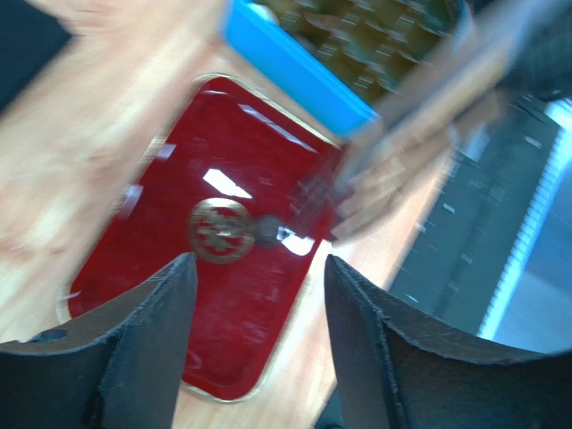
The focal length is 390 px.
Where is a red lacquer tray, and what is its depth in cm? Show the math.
Pixel: (239, 152)
Edge pixels: (131, 186), (301, 284)
Span in the image = √((301 - 131)² + (284 - 186)²) = 196 px
Real span ≈ 16.7 cm
Distance from the camera = focal length · real span / span in the image = 390 · 16.7 / 196 = 33.2 cm
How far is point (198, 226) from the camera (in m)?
0.326
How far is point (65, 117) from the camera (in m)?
0.308
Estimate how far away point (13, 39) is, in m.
0.293
